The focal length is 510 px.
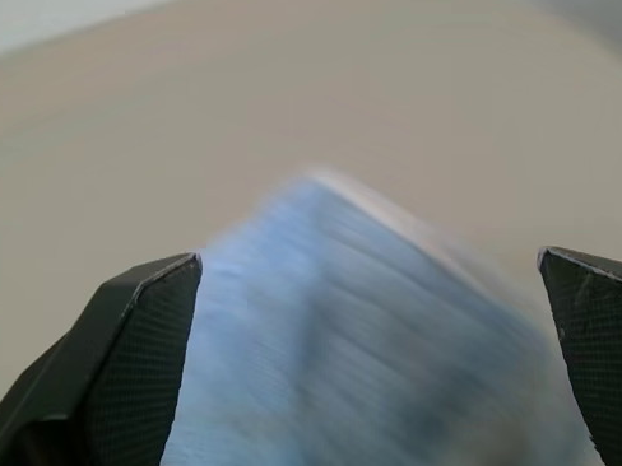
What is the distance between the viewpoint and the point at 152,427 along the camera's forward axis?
0.252ft

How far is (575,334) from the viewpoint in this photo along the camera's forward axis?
90mm

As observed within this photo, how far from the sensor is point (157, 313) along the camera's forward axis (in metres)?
0.080

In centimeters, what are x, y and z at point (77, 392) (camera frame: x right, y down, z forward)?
(-2.7, 1.9, 5.9)

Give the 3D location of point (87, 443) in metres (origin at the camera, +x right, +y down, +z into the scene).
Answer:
(-0.027, 0.025, 0.060)

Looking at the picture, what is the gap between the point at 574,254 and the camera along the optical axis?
0.095 m

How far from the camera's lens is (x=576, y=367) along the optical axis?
8.9 centimetres

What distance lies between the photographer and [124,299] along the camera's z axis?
73mm

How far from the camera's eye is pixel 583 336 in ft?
0.285

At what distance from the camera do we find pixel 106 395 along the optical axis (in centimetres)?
6.3

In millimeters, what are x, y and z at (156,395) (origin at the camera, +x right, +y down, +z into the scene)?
(-24, 25, 78)

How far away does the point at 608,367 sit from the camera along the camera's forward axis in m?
0.078
